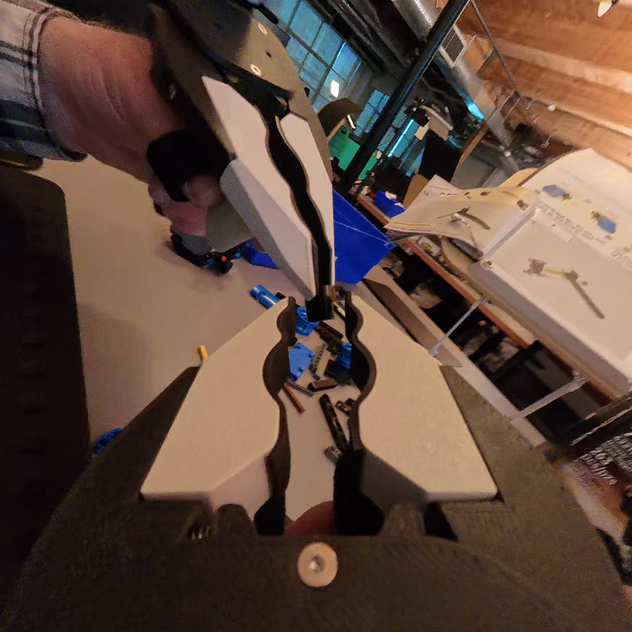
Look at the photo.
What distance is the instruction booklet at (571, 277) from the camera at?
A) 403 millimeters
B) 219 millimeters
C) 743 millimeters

A

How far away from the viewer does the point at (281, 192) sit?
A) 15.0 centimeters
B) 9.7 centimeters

A

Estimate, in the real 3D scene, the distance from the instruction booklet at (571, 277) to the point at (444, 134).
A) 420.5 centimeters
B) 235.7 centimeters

B

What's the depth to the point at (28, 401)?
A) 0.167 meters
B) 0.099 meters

A

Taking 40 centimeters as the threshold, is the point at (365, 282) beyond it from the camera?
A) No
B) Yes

B

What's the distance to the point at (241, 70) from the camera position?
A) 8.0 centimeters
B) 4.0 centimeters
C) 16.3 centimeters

C

